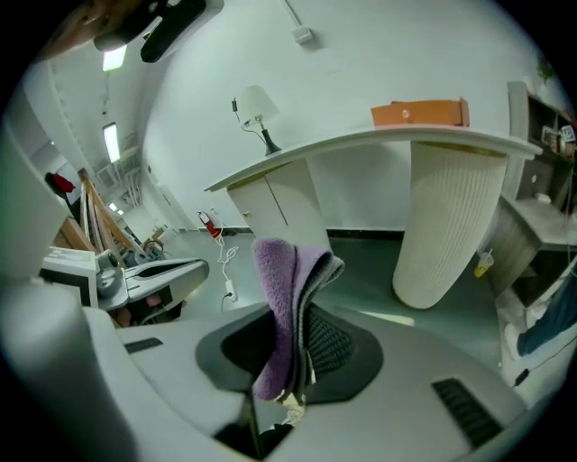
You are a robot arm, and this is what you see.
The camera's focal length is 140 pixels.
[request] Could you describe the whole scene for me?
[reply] A wide, round-edged camera view looks past a gripper into a room with white walls and a green-grey floor. A long pale table stands against the wall with a lamp and an orange box on it, and shelves are at the right. On the left there is a white machine, a red fire extinguisher farther back, and bright ceiling lights.
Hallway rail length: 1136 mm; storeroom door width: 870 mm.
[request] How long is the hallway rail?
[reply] The hallway rail is 1136 mm long.
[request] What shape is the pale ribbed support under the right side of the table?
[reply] It is a rounded column, somewhat like a cylinder.
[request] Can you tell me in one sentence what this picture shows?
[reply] A gripper holds a folded purple and grey cloth in a white-walled room with a long table, a lamp and various equipment.
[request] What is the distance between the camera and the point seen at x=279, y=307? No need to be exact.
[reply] Around 9 cm
